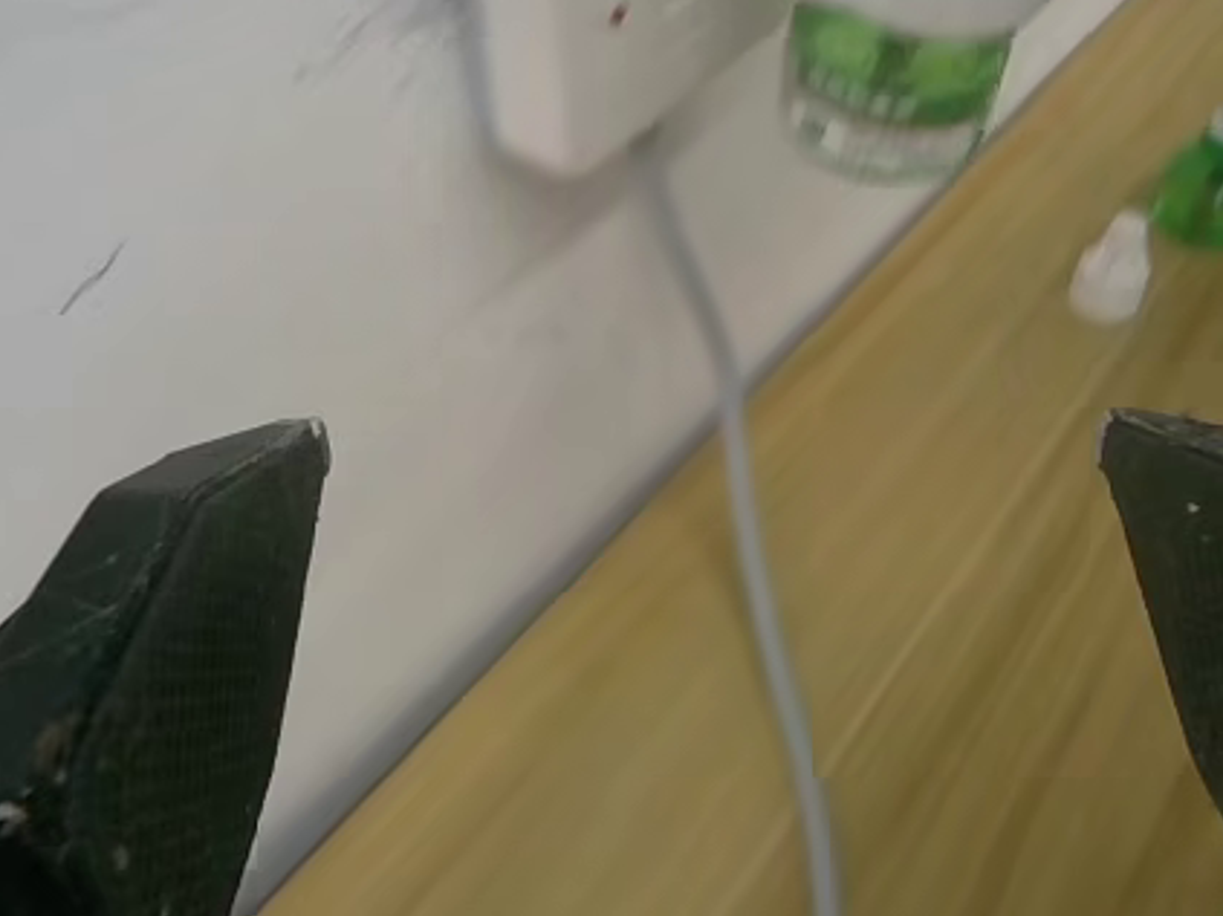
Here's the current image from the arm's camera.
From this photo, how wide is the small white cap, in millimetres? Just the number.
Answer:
26
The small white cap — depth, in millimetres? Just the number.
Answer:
441
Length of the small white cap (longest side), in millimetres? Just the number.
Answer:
46
